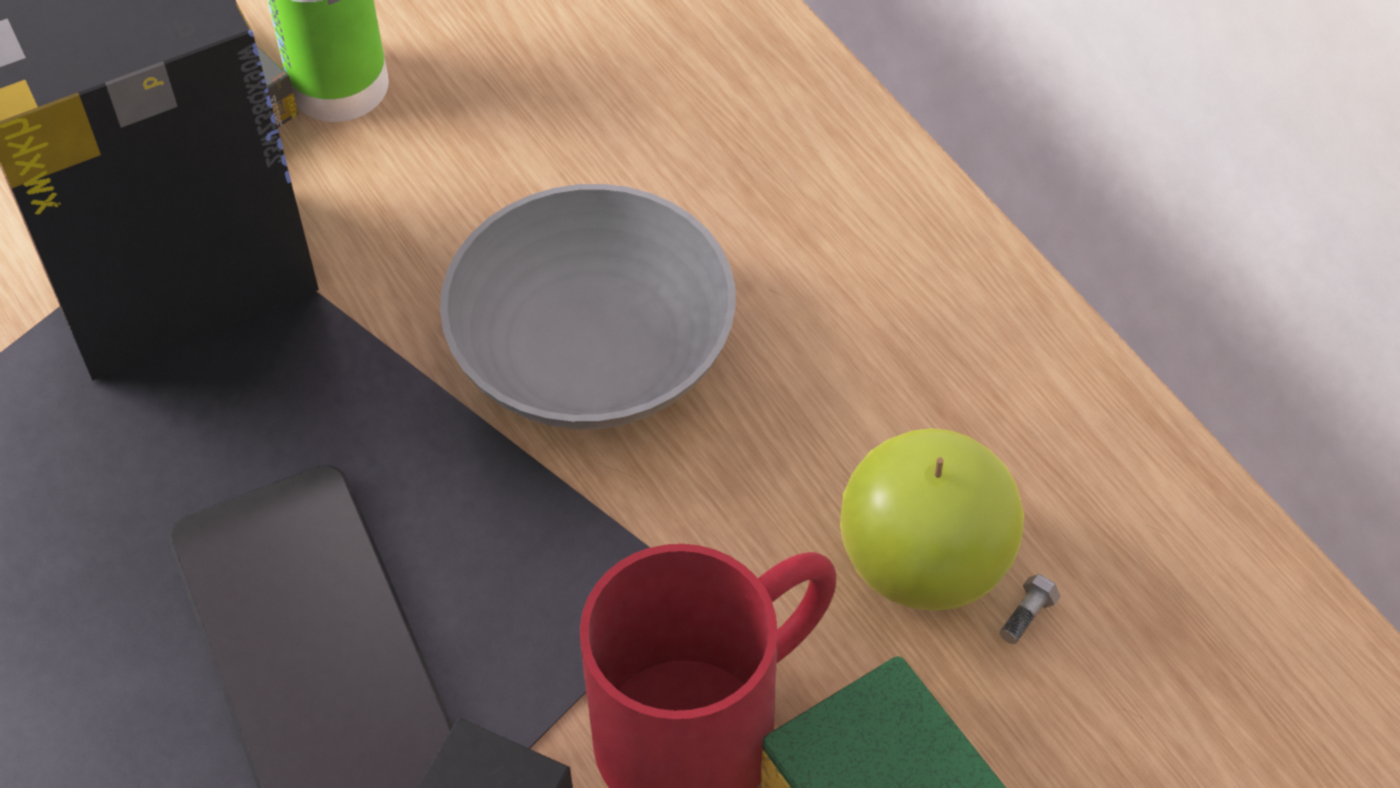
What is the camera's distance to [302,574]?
2.804 ft

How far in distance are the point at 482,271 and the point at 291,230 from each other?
79mm

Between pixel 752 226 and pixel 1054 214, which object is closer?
pixel 752 226

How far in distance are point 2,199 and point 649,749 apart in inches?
16.34

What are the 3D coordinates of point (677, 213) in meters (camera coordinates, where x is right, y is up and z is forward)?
(-0.009, 0.075, 0.920)

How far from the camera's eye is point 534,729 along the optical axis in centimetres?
82.6

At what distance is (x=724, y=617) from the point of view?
80.1 centimetres

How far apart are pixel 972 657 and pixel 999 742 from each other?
36 mm

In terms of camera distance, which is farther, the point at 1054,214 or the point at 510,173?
the point at 1054,214

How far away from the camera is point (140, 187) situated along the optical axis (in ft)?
2.768

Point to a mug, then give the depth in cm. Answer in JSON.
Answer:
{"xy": [690, 659], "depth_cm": 83.7}

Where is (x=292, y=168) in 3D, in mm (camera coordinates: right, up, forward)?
(-180, 100, 981)

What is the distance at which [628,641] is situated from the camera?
81.0 cm

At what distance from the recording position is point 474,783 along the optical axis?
0.759 meters

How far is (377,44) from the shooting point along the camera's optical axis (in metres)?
0.980

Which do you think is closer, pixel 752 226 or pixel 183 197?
pixel 183 197

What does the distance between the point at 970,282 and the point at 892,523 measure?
0.168m

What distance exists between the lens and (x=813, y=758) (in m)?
0.776
